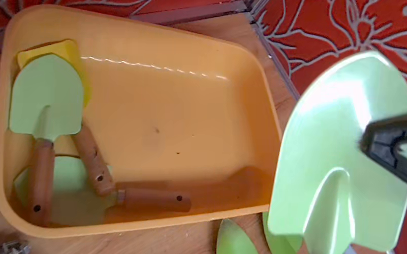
Question: please estimate depth for the point at (192,114)
Use cm.
Answer: Its depth is about 52.8 centimeters.

Question: please estimate depth for the box at pixel (173,126)
Use cm.
Answer: Its depth is about 50.3 centimeters.

Question: please estimate depth for the point at (364,104)
Use cm.
Answer: Its depth is about 17.8 centimeters.

Question: please estimate depth for the point at (68,204)
Use cm.
Answer: Its depth is about 39.2 centimeters.

Question: please estimate depth for the point at (223,168)
Use cm.
Answer: Its depth is about 51.8 centimeters.

Question: please estimate depth for the point at (292,40)
Use cm.
Answer: Its depth is about 72.9 centimeters.

